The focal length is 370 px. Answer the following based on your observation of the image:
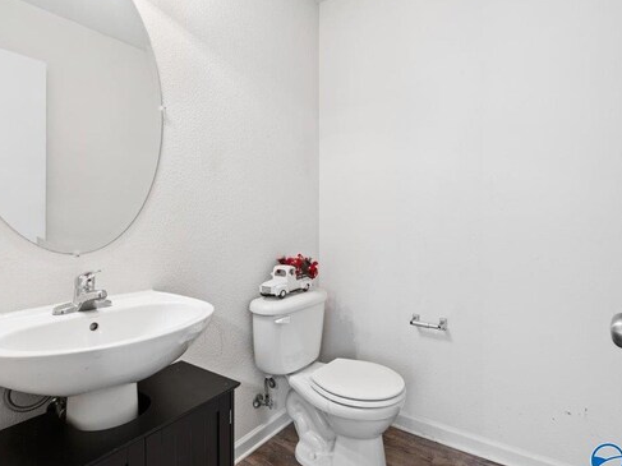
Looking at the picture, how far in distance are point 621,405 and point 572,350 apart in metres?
0.24

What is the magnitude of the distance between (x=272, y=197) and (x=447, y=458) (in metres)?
1.51

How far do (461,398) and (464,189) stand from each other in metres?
1.02

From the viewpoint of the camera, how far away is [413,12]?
6.18 feet

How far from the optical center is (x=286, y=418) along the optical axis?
2.03 metres

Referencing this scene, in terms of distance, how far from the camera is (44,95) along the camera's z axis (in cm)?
109

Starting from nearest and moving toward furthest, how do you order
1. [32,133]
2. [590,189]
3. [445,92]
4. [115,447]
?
[115,447]
[32,133]
[590,189]
[445,92]

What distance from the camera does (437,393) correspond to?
1.88 metres

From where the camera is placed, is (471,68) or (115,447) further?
(471,68)

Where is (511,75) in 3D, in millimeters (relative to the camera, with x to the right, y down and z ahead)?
(920, -722, 1638)

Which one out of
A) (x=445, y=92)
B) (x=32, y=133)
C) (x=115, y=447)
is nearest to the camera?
(x=115, y=447)

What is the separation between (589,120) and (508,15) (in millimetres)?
605

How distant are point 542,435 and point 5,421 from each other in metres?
1.98

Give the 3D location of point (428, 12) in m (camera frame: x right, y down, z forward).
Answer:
(0.61, -1.15, 1.84)

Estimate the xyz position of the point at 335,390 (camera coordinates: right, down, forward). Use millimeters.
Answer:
(101, 644, 1534)

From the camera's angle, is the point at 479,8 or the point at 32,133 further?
the point at 479,8

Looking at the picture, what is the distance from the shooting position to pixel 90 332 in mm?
1061

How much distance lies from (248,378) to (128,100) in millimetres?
1323

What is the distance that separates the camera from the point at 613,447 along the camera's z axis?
1502 millimetres

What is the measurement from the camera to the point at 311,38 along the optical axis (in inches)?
85.3

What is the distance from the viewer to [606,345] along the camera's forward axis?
4.88 ft

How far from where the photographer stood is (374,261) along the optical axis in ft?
6.78
